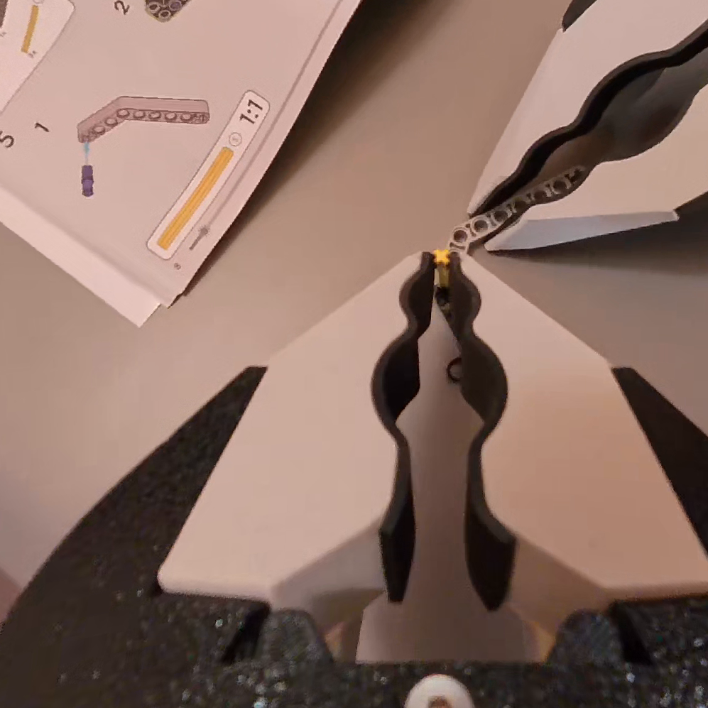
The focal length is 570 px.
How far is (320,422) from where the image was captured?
0.088m

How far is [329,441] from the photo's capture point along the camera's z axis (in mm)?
85

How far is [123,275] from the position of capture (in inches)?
8.11

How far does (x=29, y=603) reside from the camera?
0.071 metres

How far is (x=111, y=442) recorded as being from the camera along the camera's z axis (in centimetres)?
20.0

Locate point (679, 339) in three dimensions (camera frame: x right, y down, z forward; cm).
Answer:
(11.6, -0.5, 18.4)

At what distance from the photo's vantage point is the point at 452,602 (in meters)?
0.183

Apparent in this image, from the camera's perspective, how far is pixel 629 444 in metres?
0.077

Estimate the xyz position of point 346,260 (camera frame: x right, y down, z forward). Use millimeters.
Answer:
(0, -33, 200)

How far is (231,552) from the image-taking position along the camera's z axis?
7.2 centimetres

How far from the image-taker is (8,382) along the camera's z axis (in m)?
0.206
